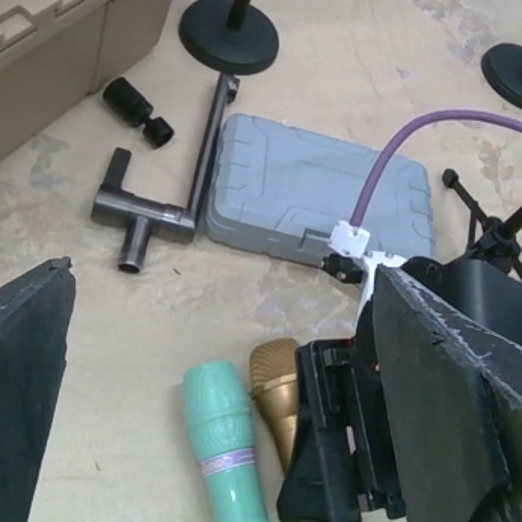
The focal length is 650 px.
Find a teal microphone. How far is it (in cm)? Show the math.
Location: (219, 415)
Opposite edges: (195, 451), (253, 442)
Size in the image = √((253 − 195)² + (451 − 442)²) = 59 px
True size ≈ 3.8 cm
Distance = focal length × true size / size in the image = 650 × 3.8 / 59 = 41.9 cm
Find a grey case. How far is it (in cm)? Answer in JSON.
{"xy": [290, 172], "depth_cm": 55.4}
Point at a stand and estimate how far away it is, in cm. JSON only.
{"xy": [228, 33], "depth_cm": 68.6}
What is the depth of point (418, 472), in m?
0.108
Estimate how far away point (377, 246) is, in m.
0.534
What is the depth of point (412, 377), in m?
0.112
